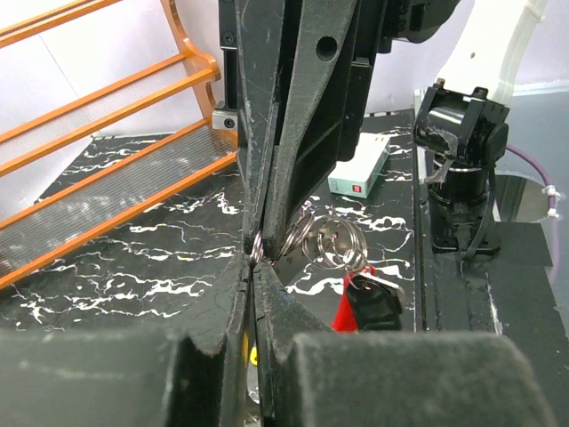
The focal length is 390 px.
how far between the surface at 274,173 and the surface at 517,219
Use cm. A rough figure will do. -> Approximately 43 centimetres
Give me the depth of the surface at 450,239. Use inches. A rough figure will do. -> Approximately 18 inches
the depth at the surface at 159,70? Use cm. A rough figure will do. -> Approximately 69 centimetres
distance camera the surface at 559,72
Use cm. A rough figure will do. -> Approximately 66 centimetres
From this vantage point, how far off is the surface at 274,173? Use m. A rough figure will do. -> Approximately 0.14 metres
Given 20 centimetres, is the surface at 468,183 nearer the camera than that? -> No
